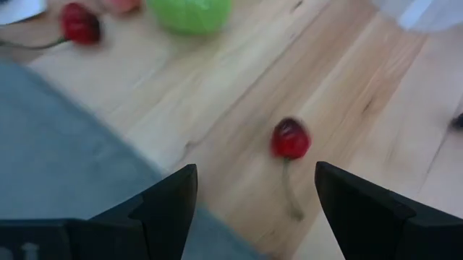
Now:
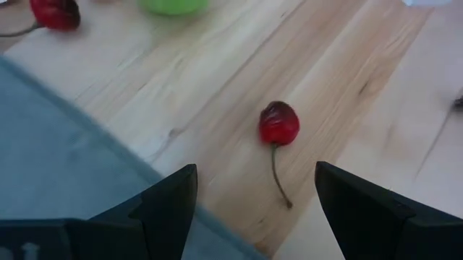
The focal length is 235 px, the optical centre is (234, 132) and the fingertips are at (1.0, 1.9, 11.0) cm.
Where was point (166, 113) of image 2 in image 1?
[183, 125]
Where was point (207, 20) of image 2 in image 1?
[221, 39]
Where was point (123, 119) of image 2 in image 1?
[141, 131]
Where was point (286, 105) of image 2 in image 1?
[297, 120]
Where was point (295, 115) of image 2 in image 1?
[307, 131]
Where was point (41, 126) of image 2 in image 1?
[66, 137]
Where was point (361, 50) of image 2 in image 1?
[364, 70]
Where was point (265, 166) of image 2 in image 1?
[277, 179]
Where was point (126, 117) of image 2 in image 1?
[145, 129]
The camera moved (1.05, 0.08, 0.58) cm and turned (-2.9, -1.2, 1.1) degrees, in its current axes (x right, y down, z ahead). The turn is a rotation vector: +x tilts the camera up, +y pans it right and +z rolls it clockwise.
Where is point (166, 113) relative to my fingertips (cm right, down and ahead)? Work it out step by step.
Same point in image 1: (183, 125)
Lens distortion: small
Without the rotation = (183, 125) rotated by (2.9, 1.2, -1.1) degrees = (188, 114)
Disparity in x = 188 - 166 = 22 px
Pixels from centre = 188 - 234 = -46 px
Depth = (focal length × move right - pixels from centre × move ahead) / disparity = (235 × 1.05 - (-46) × 0.58) / 22 = (246.75 - (-26.68)) / 22 = 273.43 / 22 = 12.4 cm
Right of the camera = (x - centre x) × depth / focal length = (166 - 234) × 12.4 / 235 = -3.6 cm
Down from the camera = (y - centre y) × depth / focal length = (113 - 132) × 12.4 / 235 = -1.0 cm
From the fingertips = (right, down, depth) - fingertips = (-3.6, -1.0, 12.4) - (1.0, 1.9, 11.0) = (-4.6, -2.9, 1.4) cm
If I closed now, would that point be between the fingertips? no
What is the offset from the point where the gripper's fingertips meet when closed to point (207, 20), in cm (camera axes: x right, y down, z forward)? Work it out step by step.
Same point in image 1: (221, 39)
Lens distortion: small
Without the rotation = (221, 39) rotated by (2.9, 1.2, -1.1) degrees = (224, 25)
Disparity in x = 224 - 207 = 17 px
Pixels from centre = 224 - 234 = -10 px
Depth = (focal length × move right - pixels from centre × move ahead) / disparity = (235 × 1.05 - (-10) × 0.58) / 17 = (246.75 - (-5.8)) / 17 = 252.55 / 17 = 14.9 cm
Right of the camera = (x - centre x) × depth / focal length = (207 - 234) × 14.9 / 235 = -1.7 cm
Down from the camera = (y - centre y) × depth / focal length = (20 - 132) × 14.9 / 235 = -7.1 cm
From the fingertips = (right, down, depth) - fingertips = (-1.7, -7.1, 14.9) - (1.0, 1.9, 11.0) = (-2.7, -9.0, 3.9) cm
If I closed now, would that point be between the fingertips? no
